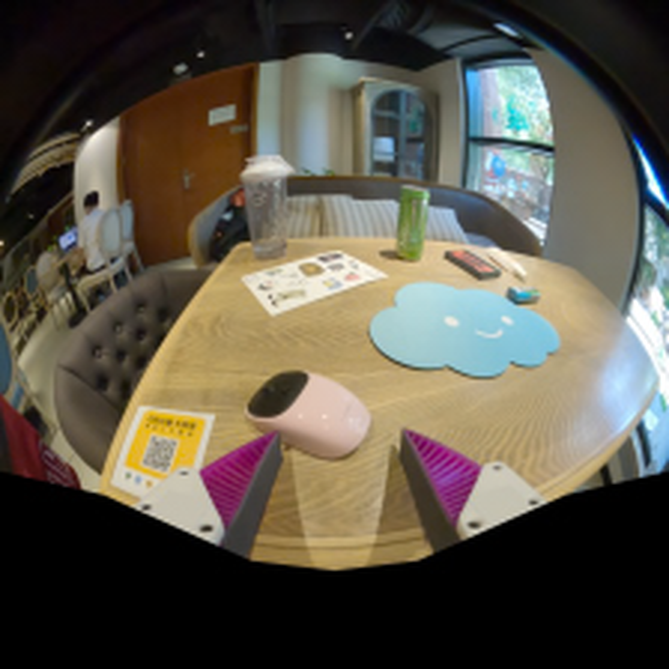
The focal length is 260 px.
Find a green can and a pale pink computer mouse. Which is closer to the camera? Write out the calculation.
Green can: at (413, 219), depth: about 45.2 cm
Pale pink computer mouse: at (315, 413), depth: about 19.0 cm
Depths: 19.0 < 45.2
Answer: pale pink computer mouse
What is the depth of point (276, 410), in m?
0.194
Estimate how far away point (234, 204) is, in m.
1.334
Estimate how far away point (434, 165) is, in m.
2.288
